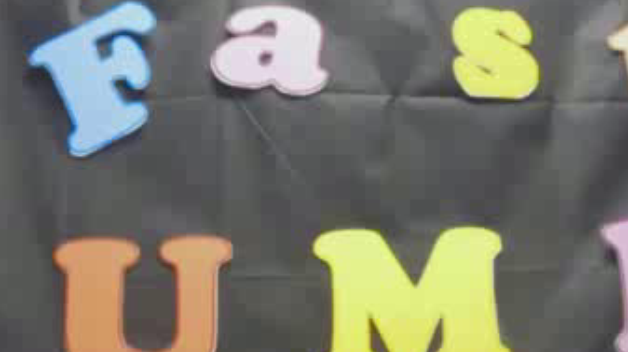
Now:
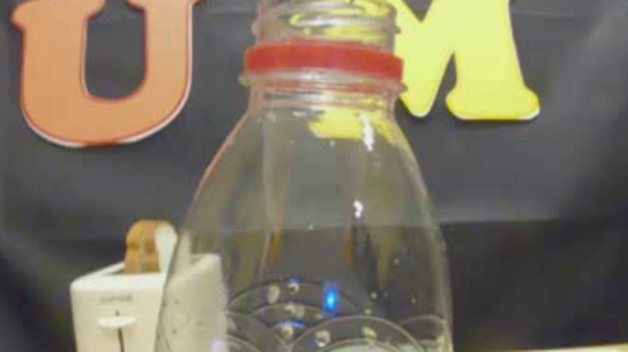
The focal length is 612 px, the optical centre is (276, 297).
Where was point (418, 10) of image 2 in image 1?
[413, 274]
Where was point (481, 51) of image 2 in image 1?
[466, 311]
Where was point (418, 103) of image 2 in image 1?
out of view
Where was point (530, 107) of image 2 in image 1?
out of view
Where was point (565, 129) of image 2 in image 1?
out of view
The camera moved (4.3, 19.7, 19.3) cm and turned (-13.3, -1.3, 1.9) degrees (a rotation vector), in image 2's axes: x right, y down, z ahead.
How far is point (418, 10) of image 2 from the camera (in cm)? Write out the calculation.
Same point in image 1: (413, 274)
Lens distortion: too large to triangulate
Depth by eye ≈ 80.4 cm
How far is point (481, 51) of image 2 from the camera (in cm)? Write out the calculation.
Same point in image 1: (466, 311)
Lens distortion: too large to triangulate
Depth by eye ≈ 80.2 cm
